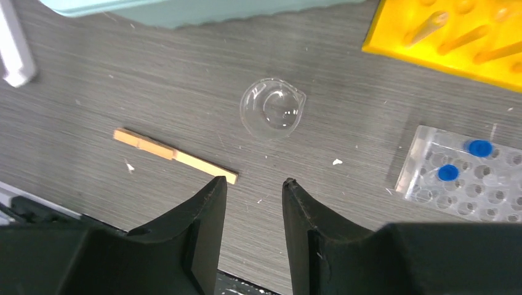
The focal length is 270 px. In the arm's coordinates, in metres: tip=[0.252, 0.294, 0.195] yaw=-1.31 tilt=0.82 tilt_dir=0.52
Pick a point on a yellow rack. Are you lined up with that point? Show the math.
Yellow rack: at (400, 43)
Spot straight below the gripper: (293, 153)
Gap right in the picture ≈ 0.107 m
Gap up in the picture ≈ 0.112 m
Picture right, in the arm's axes = (cos(yaw), sin(yaw)) = (cos(-1.31), sin(-1.31)) = (0.258, -0.966)
Picture up, in the arm's axes = (-sin(yaw), cos(yaw)) = (0.966, 0.258)
Move = gap right * picture right + gap up * picture up = 0.107 * (0.258, -0.966) + 0.112 * (0.966, 0.258) = (0.136, -0.074) m
Goal = tip + move = (0.252, 0.294) + (0.136, -0.074) = (0.388, 0.220) m
Length of the move = sqrt(0.136^2 + (-0.074)^2) = 0.155 m
Lined up (within 0.02 m)? 0.155 >= 0.02, so no
